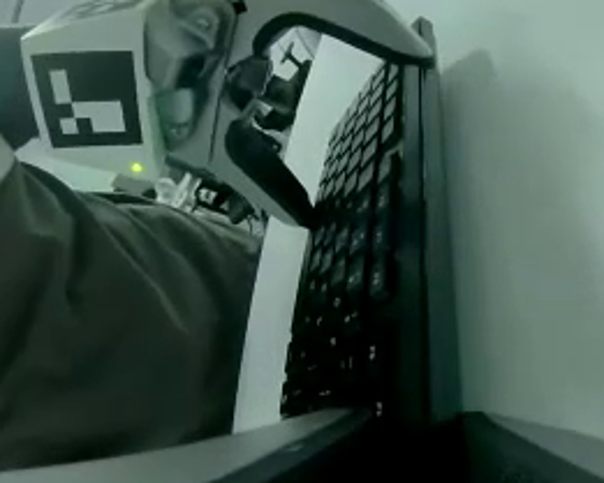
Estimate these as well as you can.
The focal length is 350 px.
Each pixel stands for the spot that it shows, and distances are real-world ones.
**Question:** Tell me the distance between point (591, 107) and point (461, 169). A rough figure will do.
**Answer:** As the crow flies, point (591, 107) to point (461, 169) is 3 in.

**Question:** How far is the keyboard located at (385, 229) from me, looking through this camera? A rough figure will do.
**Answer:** The z-distance from the camera to the keyboard located at (385, 229) is 6 in.

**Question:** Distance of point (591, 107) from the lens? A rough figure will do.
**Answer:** The distance between the lens and point (591, 107) is 4 in.

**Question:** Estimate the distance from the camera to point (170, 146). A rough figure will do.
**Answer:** Point (170, 146) lies at roughly 9 in from the camera.

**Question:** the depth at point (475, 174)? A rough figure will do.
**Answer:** From where the picture was taken, point (475, 174) is about 6 in away.

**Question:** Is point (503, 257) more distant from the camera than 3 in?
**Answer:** yep

